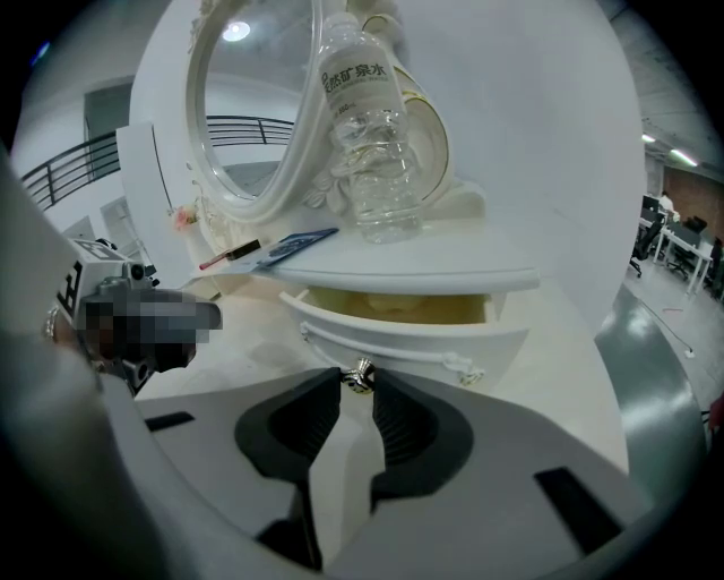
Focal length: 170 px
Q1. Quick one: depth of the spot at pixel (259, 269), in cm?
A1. approximately 17 cm

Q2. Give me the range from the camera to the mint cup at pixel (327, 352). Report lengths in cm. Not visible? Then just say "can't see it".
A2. can't see it

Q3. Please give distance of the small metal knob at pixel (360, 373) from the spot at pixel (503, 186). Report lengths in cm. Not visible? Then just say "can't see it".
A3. approximately 25 cm

